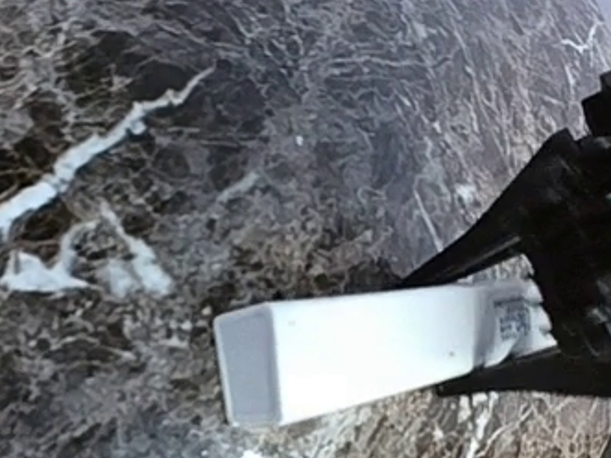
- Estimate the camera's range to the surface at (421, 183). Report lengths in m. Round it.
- 0.25 m
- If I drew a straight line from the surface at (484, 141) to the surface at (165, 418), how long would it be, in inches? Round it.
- 8 in
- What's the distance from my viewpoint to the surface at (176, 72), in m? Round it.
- 0.18 m
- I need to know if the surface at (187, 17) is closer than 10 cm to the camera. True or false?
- false
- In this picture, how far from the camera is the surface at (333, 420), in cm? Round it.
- 19 cm
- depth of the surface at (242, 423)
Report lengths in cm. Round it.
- 15 cm
